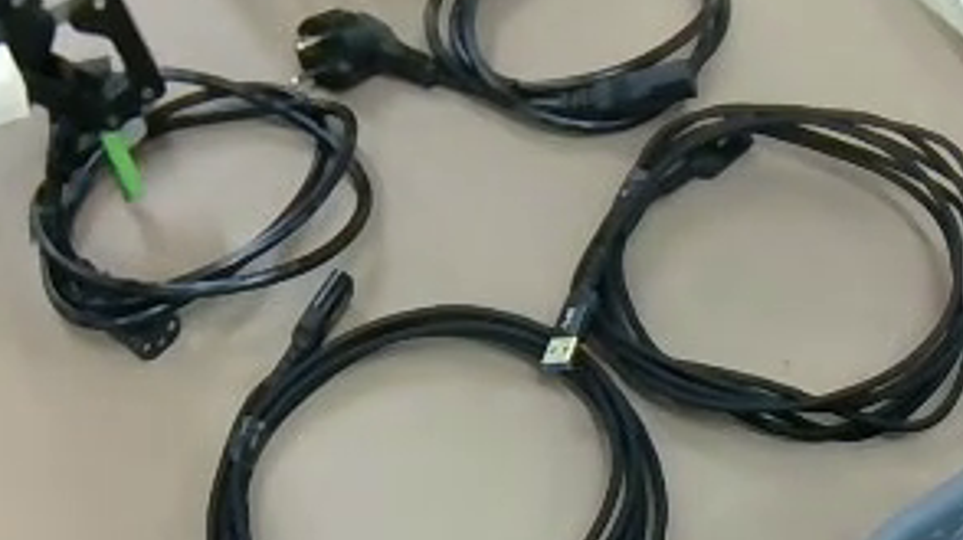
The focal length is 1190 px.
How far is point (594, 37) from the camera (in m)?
0.564
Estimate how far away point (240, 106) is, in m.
0.555
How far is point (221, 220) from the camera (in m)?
0.521
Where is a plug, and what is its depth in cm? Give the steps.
Position in the image: (345, 50)
Opposite edges: (296, 50), (417, 50)
Apparent size = 417 - 296 = 121 px
Physical size: about 5.8 cm
Depth = focal length * physical size / apparent size = 1190 * 5.8 / 121 = 57.0 cm
